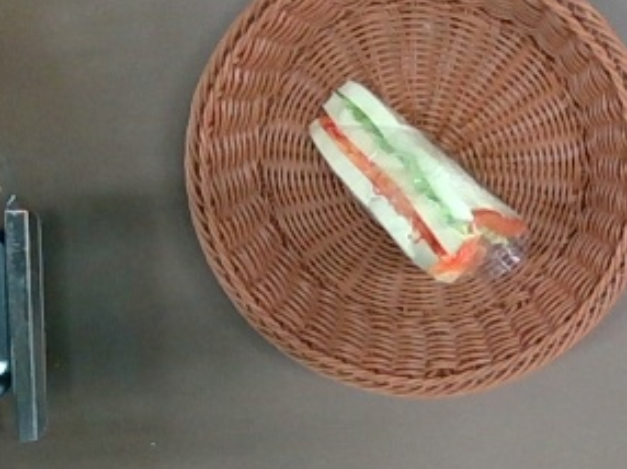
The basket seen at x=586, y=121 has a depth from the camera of 52.9 centimeters.
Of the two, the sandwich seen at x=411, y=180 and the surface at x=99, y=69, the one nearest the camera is the sandwich seen at x=411, y=180.
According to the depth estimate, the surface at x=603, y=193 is 53.1 centimeters from the camera.
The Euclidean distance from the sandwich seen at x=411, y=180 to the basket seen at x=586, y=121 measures 13.5 centimeters.
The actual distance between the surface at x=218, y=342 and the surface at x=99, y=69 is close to 20.9 centimeters.
